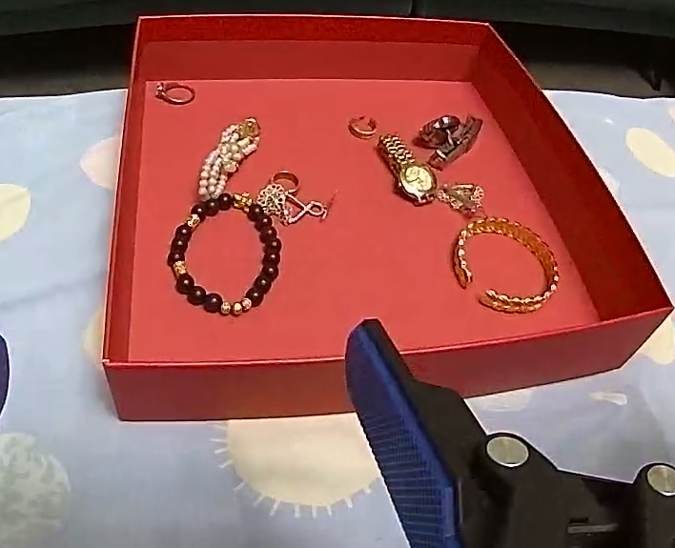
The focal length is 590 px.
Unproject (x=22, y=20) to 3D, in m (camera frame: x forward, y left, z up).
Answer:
(0.745, 0.468, 0.385)

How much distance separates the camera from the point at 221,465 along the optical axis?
21.8 centimetres

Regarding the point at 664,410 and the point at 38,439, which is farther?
the point at 664,410

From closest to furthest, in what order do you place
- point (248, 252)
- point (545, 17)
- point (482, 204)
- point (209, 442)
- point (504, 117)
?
point (209, 442)
point (248, 252)
point (482, 204)
point (504, 117)
point (545, 17)

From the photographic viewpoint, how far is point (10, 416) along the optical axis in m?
0.210

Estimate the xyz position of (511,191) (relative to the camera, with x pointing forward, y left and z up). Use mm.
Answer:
(342, -106, 46)

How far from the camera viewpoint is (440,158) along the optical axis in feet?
1.113

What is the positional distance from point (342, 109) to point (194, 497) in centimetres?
25.2

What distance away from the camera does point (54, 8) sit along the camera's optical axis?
0.731 metres

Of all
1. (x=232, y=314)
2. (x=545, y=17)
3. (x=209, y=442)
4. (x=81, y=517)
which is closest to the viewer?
(x=81, y=517)

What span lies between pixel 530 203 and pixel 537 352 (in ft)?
0.440

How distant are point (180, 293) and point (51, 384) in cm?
7.2

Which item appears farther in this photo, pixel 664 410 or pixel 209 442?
pixel 664 410

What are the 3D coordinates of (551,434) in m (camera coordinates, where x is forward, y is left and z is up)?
(0.248, -0.099, -0.073)

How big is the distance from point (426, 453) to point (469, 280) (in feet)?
0.693

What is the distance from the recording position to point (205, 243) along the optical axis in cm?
28.3

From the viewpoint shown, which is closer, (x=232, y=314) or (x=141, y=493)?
(x=141, y=493)

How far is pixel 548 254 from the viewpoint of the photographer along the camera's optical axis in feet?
1.000

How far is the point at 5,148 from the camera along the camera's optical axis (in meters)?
0.301

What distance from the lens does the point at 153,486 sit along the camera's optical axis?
0.207 meters

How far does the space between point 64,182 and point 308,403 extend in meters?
0.181

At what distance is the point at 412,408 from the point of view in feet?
0.302

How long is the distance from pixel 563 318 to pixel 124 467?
216 millimetres
